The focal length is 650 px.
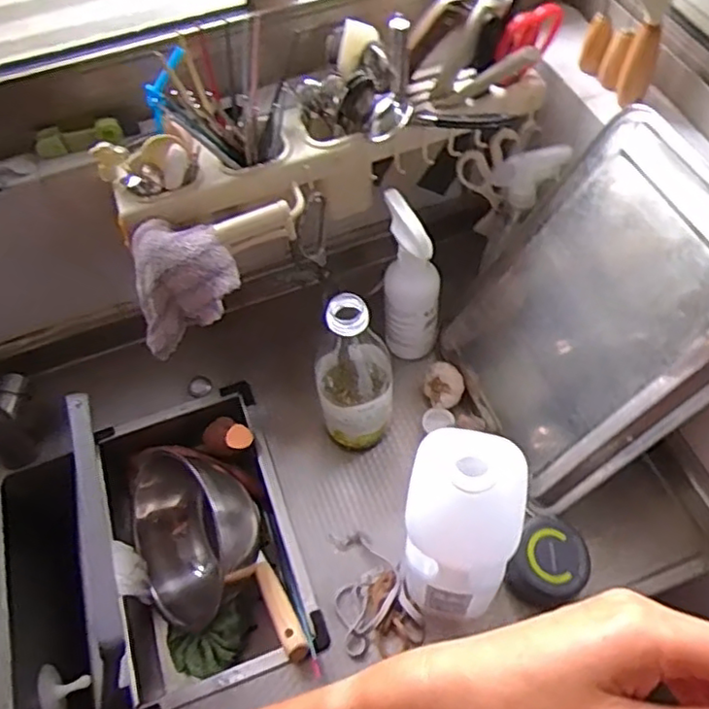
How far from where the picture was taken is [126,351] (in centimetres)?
90.3

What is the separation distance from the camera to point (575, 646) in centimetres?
26.2

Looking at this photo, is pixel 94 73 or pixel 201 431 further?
pixel 201 431

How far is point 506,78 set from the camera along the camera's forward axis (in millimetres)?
740

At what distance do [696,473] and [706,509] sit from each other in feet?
0.129

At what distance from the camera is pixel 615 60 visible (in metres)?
0.704

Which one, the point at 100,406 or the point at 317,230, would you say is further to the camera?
the point at 100,406

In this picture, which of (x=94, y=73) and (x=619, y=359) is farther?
(x=94, y=73)

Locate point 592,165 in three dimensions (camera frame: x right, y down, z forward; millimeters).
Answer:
(252, -200, 685)

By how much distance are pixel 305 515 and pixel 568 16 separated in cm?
70.8

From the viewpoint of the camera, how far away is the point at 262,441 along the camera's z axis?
0.835 m

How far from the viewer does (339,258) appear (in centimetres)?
100.1

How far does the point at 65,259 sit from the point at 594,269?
0.779m

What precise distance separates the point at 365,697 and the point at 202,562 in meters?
0.555

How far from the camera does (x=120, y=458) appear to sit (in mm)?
871

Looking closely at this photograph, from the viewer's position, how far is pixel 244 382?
894 mm

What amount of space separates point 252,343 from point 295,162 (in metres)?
0.279

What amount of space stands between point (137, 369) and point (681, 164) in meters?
0.696

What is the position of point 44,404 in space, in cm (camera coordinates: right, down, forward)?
(-40.4, 6.4, 85.3)

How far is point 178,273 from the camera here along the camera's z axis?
67.8cm

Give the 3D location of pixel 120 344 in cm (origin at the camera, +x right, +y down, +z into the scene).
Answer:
(-32.4, -1.5, 90.7)

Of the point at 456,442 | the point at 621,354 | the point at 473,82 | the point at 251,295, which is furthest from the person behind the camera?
the point at 251,295

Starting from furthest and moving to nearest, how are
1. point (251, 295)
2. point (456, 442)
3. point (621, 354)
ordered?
point (251, 295), point (621, 354), point (456, 442)
